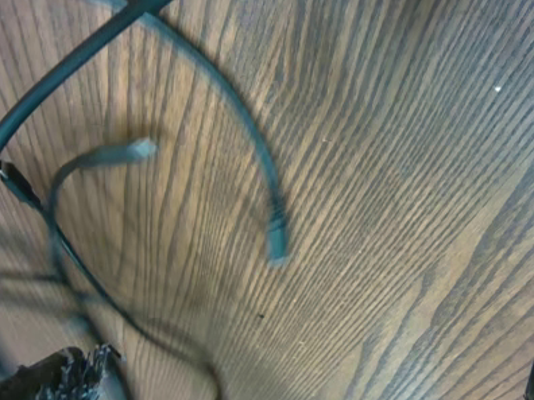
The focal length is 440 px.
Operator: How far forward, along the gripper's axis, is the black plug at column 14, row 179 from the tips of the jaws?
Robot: Around 16.5 cm to go.
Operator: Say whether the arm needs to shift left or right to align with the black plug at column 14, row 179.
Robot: Left, I think.
